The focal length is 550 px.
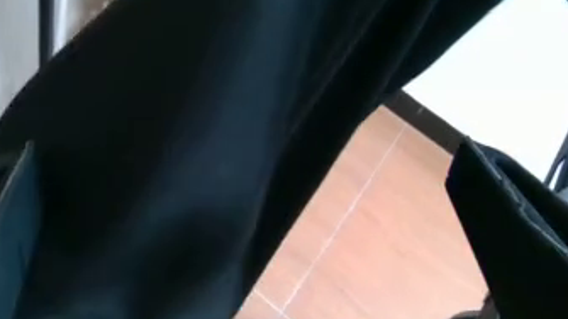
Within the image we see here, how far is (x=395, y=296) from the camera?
4.897 ft

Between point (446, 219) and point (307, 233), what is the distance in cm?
46.9

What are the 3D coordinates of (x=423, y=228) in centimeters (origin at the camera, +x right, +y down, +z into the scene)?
(39.6, 20.1, 165.6)

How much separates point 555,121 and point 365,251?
652mm

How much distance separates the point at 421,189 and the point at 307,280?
0.53 m

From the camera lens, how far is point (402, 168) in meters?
1.76

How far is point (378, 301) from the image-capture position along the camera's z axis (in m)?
1.46

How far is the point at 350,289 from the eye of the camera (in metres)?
1.45

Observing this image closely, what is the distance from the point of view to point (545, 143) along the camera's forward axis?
1706mm

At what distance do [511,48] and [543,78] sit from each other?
120 mm

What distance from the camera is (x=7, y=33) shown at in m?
1.17

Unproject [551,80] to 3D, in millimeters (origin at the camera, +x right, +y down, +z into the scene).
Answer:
(708, -209, 1584)

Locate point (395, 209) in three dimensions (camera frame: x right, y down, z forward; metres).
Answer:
(0.319, 0.148, 1.660)

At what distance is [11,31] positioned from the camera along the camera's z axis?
116.5cm

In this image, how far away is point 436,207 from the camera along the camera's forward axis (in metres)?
1.72

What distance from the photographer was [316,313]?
1.37 meters

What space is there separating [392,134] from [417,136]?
0.311 ft
